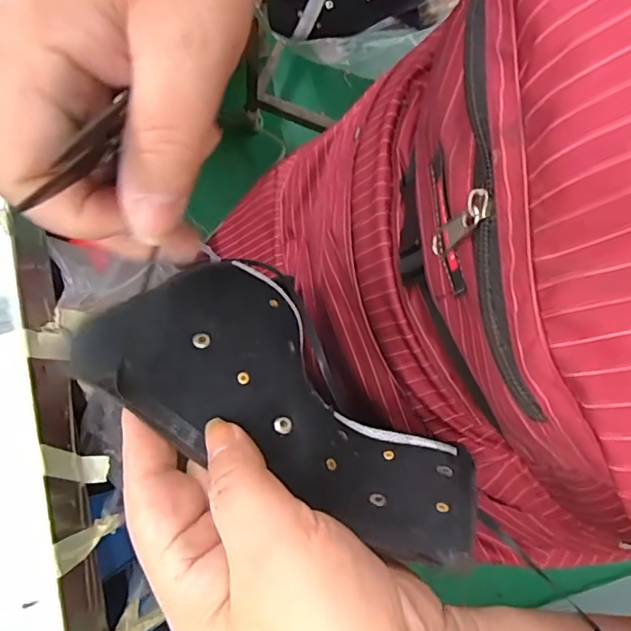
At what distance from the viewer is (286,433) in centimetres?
19.7

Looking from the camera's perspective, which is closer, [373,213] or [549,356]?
[549,356]

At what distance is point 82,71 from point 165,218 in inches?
1.68

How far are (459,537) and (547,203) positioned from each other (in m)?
0.114

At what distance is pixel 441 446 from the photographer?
0.736 feet

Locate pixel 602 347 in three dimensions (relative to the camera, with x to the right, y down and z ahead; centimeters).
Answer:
(6.7, 0.8, 12.2)

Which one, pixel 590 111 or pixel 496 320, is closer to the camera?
pixel 590 111

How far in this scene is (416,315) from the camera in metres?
0.254

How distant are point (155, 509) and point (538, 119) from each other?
15.9 cm

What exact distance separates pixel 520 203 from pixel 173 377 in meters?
0.132

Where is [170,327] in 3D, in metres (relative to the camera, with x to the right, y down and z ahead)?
(-0.057, 0.005, 0.206)

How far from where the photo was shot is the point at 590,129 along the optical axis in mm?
124

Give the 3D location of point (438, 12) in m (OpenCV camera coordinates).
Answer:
(0.123, -0.303, 0.521)

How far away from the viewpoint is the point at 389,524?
0.597 ft

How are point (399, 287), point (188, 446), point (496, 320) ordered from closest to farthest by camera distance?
1. point (496, 320)
2. point (188, 446)
3. point (399, 287)

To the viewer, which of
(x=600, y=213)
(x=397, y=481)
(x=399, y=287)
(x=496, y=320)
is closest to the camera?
(x=600, y=213)

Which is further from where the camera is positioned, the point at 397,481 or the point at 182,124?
the point at 397,481

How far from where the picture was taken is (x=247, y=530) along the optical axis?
147 mm

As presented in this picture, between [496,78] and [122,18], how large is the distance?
10.8cm

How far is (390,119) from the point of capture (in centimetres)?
26.9

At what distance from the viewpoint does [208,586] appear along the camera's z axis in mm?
148

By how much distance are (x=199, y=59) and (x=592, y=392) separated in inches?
5.13

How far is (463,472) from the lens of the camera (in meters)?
0.212
